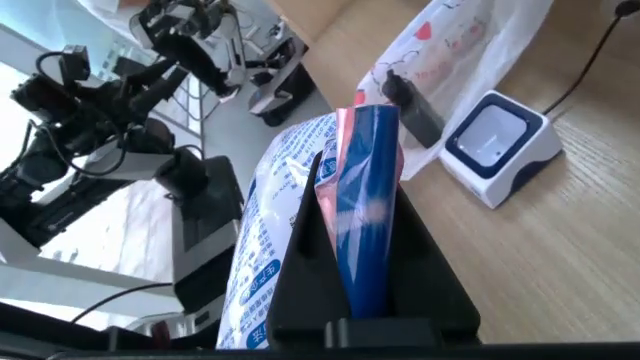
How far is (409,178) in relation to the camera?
1.491 ft

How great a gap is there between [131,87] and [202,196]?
0.229 metres

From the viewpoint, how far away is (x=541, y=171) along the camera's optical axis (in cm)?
34.9

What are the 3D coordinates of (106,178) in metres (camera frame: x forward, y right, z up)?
(0.549, -0.362, -0.003)

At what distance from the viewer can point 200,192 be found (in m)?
0.651

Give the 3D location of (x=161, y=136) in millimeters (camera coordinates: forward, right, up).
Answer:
(603, -293, 75)

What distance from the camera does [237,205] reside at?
0.594 meters

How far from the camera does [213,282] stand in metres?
0.539

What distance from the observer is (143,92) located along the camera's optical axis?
55.5 centimetres

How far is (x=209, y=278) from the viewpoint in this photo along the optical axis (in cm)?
53.8

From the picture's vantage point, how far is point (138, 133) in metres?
0.564

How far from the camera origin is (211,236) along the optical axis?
22.33 inches

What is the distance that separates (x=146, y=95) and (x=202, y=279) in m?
0.325

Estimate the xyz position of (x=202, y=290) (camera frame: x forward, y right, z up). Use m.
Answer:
(0.539, -0.194, -0.190)
